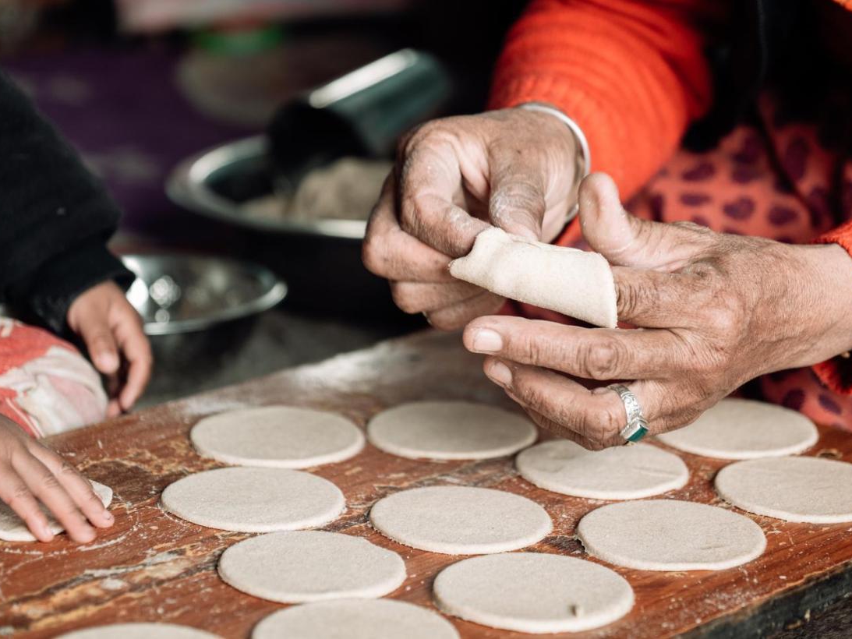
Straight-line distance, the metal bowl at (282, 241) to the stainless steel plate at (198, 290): 9 cm.
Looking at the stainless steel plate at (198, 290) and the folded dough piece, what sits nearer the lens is the folded dough piece.
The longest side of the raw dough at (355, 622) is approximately 9 cm.
